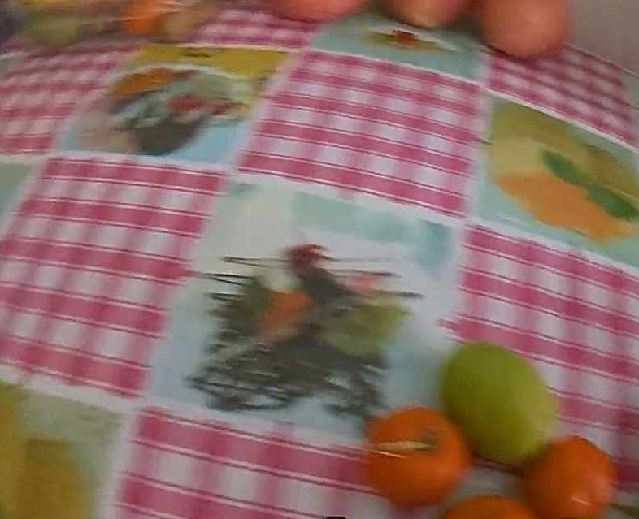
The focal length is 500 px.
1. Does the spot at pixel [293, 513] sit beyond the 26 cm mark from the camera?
Nope
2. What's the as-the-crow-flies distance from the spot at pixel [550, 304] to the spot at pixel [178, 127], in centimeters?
Around 22.9 cm
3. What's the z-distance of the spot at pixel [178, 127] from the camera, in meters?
Around 0.283 m
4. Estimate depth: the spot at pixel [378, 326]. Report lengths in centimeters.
Around 21.5 cm
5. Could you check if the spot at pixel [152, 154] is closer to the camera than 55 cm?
Yep
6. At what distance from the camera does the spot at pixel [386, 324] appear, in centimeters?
Around 21.5 cm
